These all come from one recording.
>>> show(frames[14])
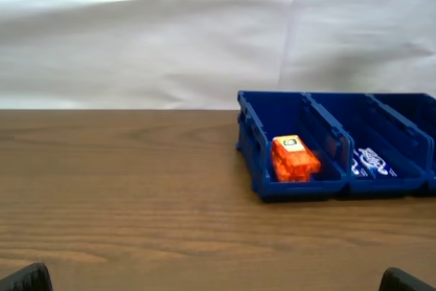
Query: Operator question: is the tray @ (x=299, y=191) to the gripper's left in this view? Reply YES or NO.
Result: NO
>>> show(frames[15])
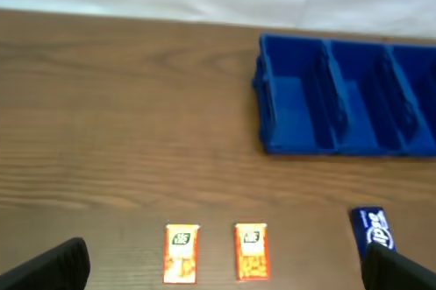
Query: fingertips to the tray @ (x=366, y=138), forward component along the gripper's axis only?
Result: roughly 343 mm
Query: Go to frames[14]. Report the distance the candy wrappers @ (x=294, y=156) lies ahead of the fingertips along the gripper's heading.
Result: roughly 298 mm
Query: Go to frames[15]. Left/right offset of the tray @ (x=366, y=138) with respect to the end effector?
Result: 205 mm to the right
